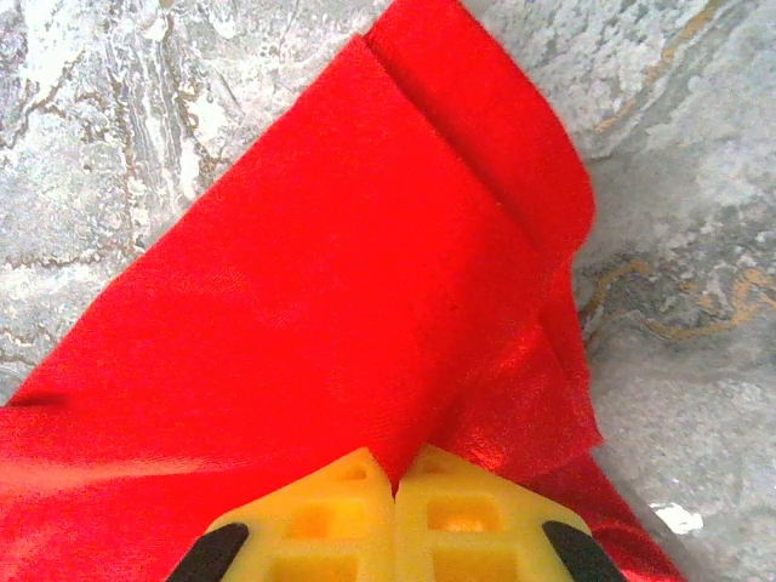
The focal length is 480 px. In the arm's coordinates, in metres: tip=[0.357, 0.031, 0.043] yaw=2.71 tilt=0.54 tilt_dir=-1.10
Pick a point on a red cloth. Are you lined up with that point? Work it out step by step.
Red cloth: at (365, 290)
Going straight down, the gripper lands at: (442, 418)
Error right in the image ≈ -0.011 m
Error up in the image ≈ 0.034 m
Image right, in the arm's axes = (cos(yaw), sin(yaw)) = (cos(2.71), sin(2.71)) = (-0.908, 0.418)
Image up, in the arm's axes = (-sin(yaw), cos(yaw)) = (-0.418, -0.908)
Move = error right · image right + error up · image up = -0.011 · (-0.908, 0.418) + 0.034 · (-0.418, -0.908) = (-0.004, -0.035) m
Target = tip + move = (0.357, 0.031) + (-0.004, -0.035) = (0.353, -0.004) m
Length of the move = √((-0.004)² + (-0.035)²) = 0.035 m
Lined up (within 0.02 m)? 0.035 ≥ 0.02, so no
